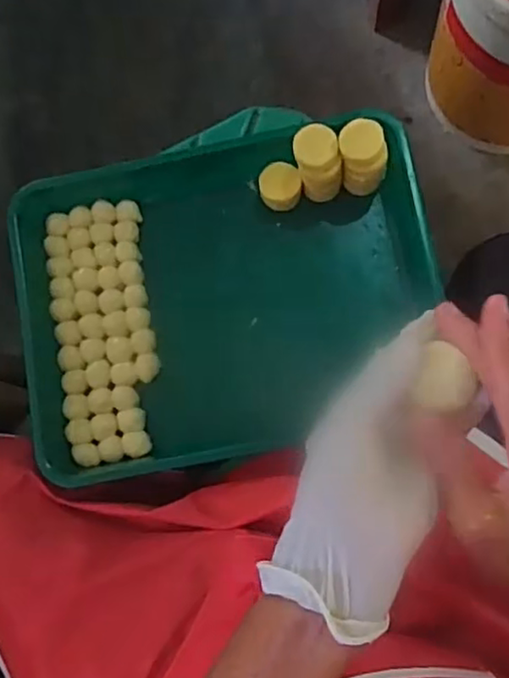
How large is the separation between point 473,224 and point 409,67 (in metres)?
0.330

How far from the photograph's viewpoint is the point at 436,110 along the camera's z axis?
41.91 inches

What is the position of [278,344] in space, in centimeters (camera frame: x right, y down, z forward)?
(2.2, 0.5, 56.9)

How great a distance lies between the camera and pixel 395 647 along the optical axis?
1.281 ft

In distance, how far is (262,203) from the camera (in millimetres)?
583

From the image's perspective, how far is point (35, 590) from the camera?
0.500m

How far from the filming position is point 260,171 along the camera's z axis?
58.7 cm

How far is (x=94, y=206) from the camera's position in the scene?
0.595 metres

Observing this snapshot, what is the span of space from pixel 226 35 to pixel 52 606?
0.984 metres

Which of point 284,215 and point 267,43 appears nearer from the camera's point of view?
point 284,215

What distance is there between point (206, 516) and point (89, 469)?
114mm

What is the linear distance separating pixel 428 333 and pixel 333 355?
20.8 centimetres

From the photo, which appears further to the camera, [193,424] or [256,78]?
[256,78]

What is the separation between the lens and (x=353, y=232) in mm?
579

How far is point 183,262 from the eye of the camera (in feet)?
1.918

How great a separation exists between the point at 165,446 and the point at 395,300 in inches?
9.43

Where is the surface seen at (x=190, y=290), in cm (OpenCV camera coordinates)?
(-5.8, -4.4, 58.1)

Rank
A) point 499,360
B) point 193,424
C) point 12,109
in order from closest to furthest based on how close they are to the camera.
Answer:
1. point 499,360
2. point 193,424
3. point 12,109

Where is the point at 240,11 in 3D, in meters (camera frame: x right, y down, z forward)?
(-0.025, -0.583, 1.131)

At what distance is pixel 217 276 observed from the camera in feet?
1.906

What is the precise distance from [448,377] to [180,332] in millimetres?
295

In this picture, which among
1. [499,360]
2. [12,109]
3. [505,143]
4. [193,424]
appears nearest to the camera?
[499,360]

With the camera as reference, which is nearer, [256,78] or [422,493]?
[422,493]
